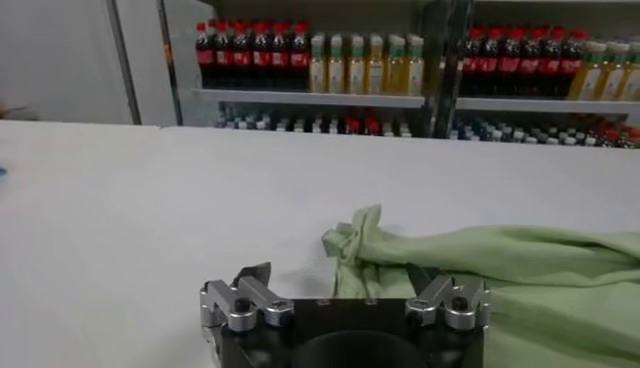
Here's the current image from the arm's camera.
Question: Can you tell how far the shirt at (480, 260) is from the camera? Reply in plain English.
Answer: It's roughly 27.5cm from the lens.

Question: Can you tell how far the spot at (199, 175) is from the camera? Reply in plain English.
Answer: It's roughly 44.0cm from the lens.

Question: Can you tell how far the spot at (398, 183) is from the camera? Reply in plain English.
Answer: It's roughly 43.1cm from the lens.

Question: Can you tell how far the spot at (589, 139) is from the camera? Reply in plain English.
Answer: It's roughly 127.6cm from the lens.

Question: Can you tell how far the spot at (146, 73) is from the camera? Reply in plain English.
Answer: It's roughly 190.7cm from the lens.

